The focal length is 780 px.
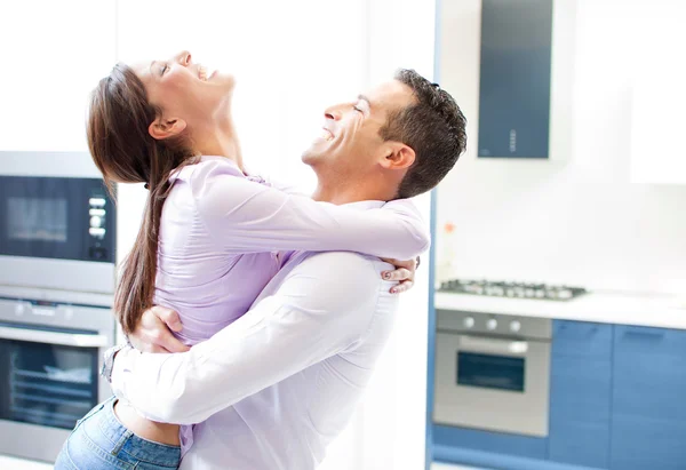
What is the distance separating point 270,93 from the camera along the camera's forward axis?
2.76 meters

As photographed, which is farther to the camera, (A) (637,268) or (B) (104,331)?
(A) (637,268)

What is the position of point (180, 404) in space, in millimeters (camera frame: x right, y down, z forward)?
(-267, 277, 1280)

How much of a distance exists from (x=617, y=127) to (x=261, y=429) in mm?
3597

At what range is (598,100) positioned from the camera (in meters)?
4.51

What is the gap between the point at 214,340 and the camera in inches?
52.2

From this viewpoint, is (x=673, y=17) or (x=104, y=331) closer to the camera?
(x=104, y=331)

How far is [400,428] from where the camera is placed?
9.25 feet

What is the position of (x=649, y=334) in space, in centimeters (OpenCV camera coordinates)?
(147, 48, 374)

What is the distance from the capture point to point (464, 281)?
4.62m

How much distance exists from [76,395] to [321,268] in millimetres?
2011

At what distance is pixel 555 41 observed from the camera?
13.8ft

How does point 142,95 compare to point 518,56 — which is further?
point 518,56

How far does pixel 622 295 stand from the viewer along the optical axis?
4395mm

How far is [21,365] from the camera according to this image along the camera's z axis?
3105 millimetres

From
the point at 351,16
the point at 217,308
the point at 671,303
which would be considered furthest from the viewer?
the point at 671,303

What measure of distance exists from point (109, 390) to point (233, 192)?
1825 mm

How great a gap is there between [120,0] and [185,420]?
2.00m

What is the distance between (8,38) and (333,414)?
2.33 m

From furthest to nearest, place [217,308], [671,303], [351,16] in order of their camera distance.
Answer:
[671,303] > [351,16] > [217,308]

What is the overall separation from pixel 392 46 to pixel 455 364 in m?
2.03

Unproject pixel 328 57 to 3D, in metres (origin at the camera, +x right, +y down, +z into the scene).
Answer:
(-0.05, -0.62, 2.73)

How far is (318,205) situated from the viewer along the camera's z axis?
1.36m
